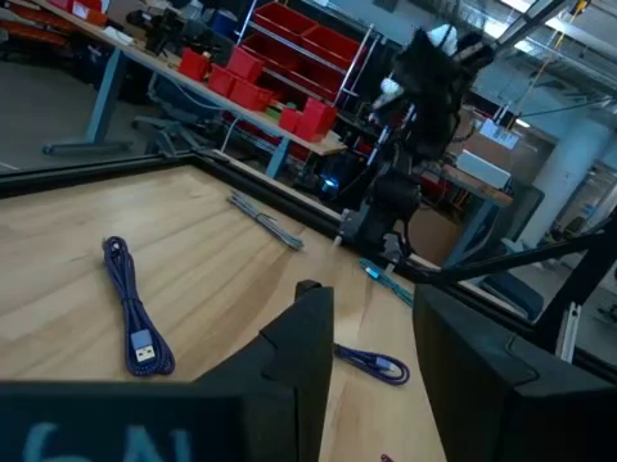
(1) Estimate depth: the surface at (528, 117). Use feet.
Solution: 16.7
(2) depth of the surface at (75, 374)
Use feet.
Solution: 1.0
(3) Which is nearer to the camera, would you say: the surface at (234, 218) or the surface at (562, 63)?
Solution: surface at (234, 218)
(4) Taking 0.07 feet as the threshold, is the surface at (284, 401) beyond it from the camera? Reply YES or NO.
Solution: YES.
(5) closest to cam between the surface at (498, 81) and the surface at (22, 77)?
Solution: surface at (22, 77)
